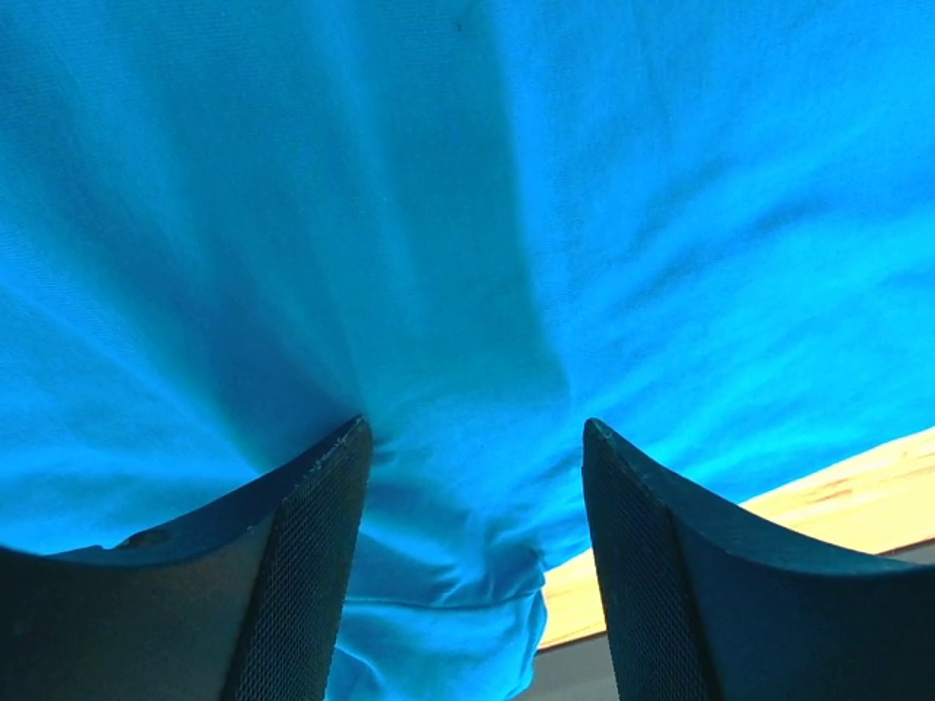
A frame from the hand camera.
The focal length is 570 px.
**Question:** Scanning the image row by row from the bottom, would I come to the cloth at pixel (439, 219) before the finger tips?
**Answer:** no

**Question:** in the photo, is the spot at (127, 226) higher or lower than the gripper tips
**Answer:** higher

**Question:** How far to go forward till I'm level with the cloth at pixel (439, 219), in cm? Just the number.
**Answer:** 1.5

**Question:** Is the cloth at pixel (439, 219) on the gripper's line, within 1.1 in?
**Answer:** no

